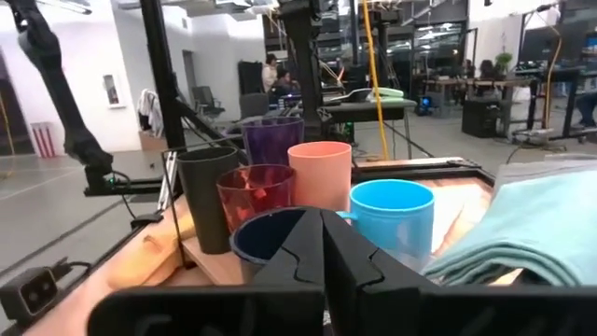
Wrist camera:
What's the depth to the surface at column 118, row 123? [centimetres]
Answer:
Around 530.6 centimetres.
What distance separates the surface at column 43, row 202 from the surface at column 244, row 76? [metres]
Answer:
About 3.464 metres, straight-line.
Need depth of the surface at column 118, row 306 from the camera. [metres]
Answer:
Looks like 0.035 metres.
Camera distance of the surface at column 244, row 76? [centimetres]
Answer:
541.5 centimetres from the camera.
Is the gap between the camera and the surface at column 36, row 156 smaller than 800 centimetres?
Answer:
Yes.
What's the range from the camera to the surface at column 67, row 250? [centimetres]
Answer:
The surface at column 67, row 250 sits about 236.1 centimetres away.
